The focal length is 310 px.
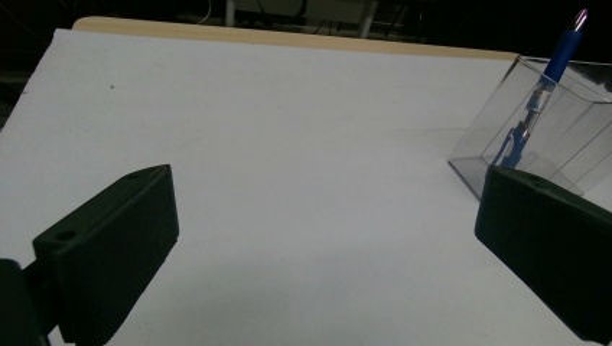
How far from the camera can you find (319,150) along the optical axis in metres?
0.263

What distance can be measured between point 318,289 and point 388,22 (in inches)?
96.55

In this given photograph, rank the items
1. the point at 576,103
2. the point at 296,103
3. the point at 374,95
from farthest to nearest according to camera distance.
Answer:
1. the point at 374,95
2. the point at 296,103
3. the point at 576,103

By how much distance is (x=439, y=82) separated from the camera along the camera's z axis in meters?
0.411

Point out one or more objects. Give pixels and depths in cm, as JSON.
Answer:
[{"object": "box", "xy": [570, 121], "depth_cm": 19.3}, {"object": "pen", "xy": [543, 94], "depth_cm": 20.3}]

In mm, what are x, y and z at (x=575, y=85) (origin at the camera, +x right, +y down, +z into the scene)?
(228, -74, 263)

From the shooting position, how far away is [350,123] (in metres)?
0.301

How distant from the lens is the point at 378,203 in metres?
0.233

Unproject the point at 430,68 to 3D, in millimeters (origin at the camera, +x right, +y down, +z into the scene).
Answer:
(177, -149, 443)

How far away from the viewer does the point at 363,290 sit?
0.180 metres

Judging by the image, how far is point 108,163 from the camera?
8.17 inches

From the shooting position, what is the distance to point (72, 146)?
21.2 centimetres

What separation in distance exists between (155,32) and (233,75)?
0.513 ft

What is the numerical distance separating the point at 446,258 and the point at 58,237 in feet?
0.694

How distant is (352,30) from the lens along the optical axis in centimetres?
206.6

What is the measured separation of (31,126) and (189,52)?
6.60 inches

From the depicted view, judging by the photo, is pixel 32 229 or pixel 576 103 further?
pixel 576 103
